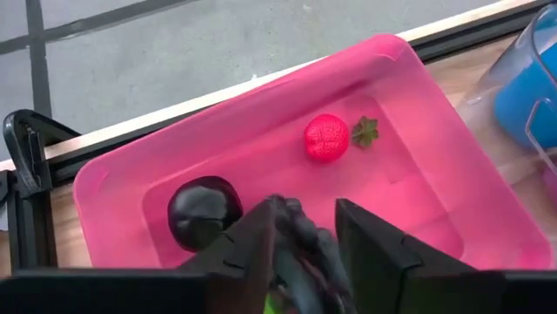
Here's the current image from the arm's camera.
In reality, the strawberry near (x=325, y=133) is 3.6 cm wide.
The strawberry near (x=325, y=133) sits 21.8 cm from the camera.
